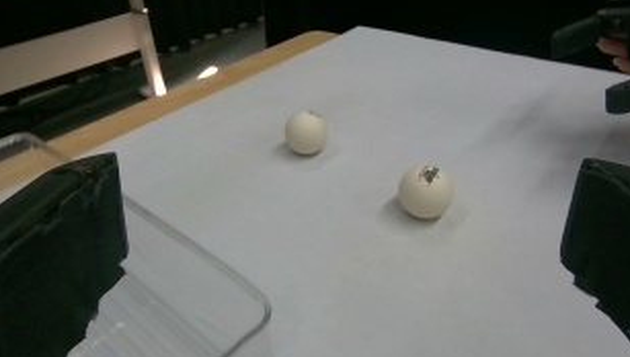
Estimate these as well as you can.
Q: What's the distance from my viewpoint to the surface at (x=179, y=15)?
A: About 235.1cm.
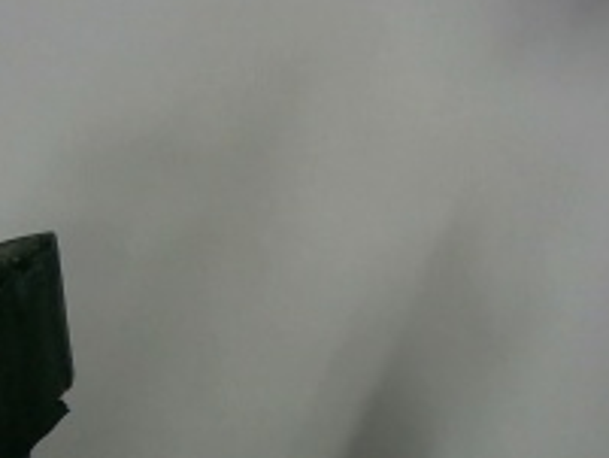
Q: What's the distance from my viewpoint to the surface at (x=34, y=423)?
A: About 8.0cm.
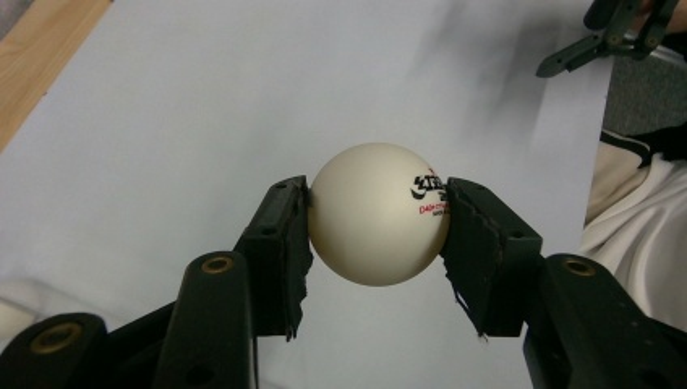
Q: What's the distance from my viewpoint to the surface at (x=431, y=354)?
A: About 27.5cm.
